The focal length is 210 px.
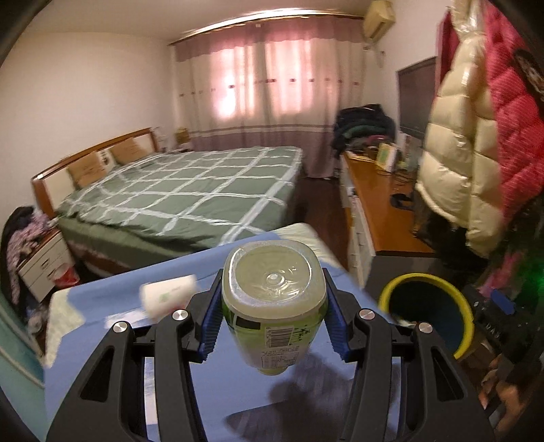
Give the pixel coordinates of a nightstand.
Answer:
(44, 261)

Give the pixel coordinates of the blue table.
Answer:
[85,345]

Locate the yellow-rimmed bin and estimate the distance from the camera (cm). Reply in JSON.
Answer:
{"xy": [428, 314], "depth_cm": 37.7}

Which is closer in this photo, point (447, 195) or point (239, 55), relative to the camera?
point (447, 195)

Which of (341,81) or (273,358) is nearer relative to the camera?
(273,358)

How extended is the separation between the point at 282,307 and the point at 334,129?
2.74 metres

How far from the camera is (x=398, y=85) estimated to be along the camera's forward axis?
1.18 meters

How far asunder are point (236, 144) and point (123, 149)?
1.65 meters

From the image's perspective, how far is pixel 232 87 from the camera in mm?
2577

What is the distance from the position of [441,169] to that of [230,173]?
1.34m

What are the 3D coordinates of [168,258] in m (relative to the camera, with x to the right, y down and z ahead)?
(-0.436, 0.147, 0.820)

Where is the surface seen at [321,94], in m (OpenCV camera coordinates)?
(0.687, -1.754, 2.361)

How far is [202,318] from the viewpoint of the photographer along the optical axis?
73mm

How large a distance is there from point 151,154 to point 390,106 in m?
3.03

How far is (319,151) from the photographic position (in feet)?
8.92

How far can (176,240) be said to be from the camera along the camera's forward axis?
80.3 cm

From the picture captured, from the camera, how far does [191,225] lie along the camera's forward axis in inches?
33.81

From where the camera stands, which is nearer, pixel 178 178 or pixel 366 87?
pixel 178 178

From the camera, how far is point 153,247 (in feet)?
2.76

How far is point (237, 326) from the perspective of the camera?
8.2cm

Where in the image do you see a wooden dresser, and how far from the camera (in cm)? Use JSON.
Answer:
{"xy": [380, 201], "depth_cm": 99.2}

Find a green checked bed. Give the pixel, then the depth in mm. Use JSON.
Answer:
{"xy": [190, 190], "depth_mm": 1265}

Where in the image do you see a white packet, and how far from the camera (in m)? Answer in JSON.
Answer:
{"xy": [167, 294], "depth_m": 0.262}
